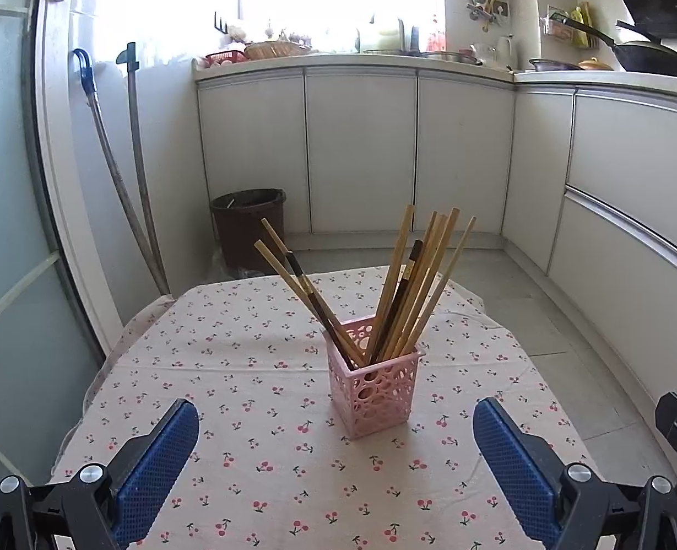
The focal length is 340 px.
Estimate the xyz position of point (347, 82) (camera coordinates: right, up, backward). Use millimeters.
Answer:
(31, 680, -1063)

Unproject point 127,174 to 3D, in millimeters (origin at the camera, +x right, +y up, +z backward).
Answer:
(-499, 251, -674)

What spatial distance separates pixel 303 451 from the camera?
0.31 metres

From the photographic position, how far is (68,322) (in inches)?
14.79

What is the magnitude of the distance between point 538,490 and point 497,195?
1.39 m

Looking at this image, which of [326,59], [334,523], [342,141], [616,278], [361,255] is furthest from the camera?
[361,255]

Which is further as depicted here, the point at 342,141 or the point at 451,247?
the point at 451,247

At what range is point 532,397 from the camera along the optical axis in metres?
0.35

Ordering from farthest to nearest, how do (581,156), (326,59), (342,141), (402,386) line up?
(342,141), (326,59), (581,156), (402,386)

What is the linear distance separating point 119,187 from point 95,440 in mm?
455

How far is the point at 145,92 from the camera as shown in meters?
0.71

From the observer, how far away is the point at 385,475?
0.28 m

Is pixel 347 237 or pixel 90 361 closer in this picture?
pixel 90 361

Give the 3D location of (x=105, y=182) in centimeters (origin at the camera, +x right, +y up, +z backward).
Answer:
(-49.2, 21.1, -58.1)

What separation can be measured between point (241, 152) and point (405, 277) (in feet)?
3.45

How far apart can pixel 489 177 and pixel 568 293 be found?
1.878 feet

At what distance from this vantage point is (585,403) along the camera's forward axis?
0.61 m

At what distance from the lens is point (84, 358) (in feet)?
1.32

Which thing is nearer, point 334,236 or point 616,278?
point 616,278

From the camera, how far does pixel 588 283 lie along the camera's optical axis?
0.78 meters

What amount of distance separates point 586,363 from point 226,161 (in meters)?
1.36

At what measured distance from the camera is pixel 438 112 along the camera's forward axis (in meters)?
1.11

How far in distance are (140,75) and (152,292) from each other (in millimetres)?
594
